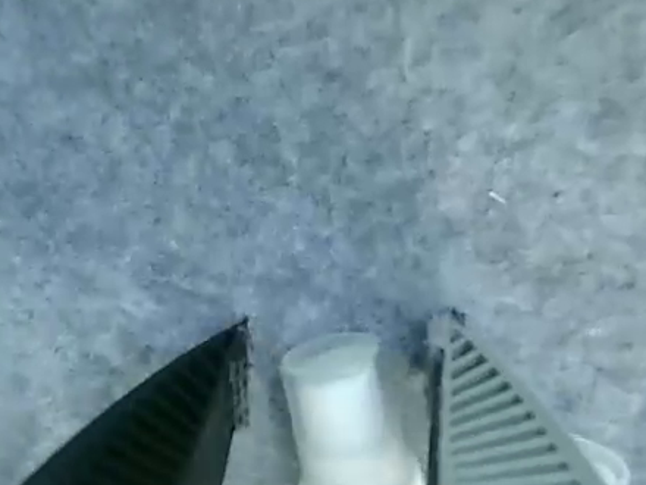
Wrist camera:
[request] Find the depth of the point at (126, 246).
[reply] 11.5 cm.
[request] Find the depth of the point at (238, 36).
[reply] 10.6 cm.
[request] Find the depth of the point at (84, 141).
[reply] 10.9 cm.
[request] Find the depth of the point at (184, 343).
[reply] 12.1 cm.
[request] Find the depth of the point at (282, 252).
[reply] 11.6 cm.
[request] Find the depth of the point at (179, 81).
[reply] 10.7 cm.
